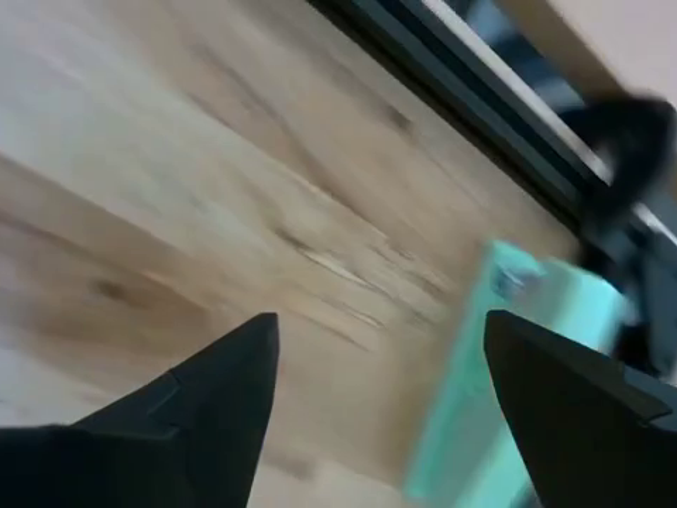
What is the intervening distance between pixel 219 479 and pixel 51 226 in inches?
4.38

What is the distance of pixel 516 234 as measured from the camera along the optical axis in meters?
0.212

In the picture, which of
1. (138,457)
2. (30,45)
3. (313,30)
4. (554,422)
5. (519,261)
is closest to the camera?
(138,457)

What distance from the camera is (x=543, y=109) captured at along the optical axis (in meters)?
0.196

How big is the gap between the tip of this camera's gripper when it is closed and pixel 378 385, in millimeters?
89

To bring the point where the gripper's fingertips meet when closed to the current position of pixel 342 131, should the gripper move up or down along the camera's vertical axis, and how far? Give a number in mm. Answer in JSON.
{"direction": "up", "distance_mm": 65}

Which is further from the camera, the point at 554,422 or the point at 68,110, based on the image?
the point at 68,110

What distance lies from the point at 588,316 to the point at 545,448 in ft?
0.339

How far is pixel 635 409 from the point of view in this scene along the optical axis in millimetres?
61

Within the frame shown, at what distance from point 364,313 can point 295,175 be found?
0.201 feet

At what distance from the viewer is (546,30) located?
0.211 m

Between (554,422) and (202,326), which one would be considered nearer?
(554,422)

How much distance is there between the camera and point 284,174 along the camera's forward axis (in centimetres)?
17.0

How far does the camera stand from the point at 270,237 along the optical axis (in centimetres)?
16.9

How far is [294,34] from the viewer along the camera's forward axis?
0.168 metres

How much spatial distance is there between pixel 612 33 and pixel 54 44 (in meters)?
0.238

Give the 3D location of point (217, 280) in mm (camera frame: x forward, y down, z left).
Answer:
(164, 9, 42)

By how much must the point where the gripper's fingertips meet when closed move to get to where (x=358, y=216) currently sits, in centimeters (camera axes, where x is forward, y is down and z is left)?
(7.3, -3.2, 0.5)

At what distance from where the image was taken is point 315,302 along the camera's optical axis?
17.8cm

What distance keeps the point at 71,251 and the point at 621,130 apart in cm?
23.0

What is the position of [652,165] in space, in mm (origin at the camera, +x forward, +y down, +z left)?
(191, -38, -134)

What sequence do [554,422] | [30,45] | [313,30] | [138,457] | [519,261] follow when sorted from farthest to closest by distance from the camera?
[519,261] > [313,30] > [30,45] > [554,422] > [138,457]

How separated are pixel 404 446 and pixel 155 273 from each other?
0.125m

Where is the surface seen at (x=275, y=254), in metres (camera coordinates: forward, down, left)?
(0.171, 0.000, 0.023)

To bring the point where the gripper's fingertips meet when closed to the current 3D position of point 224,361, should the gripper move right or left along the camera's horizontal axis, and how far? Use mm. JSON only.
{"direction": "left", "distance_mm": 32}

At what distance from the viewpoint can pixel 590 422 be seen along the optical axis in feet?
0.227
